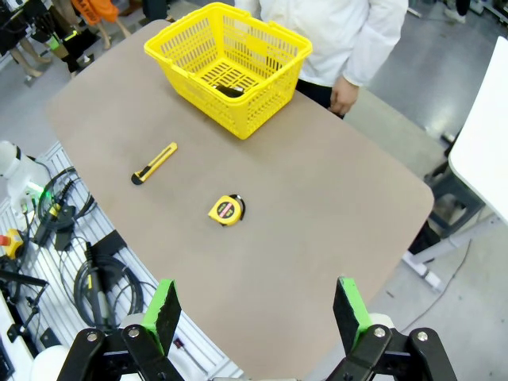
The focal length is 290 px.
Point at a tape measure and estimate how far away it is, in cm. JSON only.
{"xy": [228, 209], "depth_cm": 61.2}
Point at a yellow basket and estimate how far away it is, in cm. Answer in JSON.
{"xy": [217, 45], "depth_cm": 77.4}
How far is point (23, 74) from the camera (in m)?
2.470
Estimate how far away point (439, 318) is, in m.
1.311
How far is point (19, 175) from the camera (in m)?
0.738
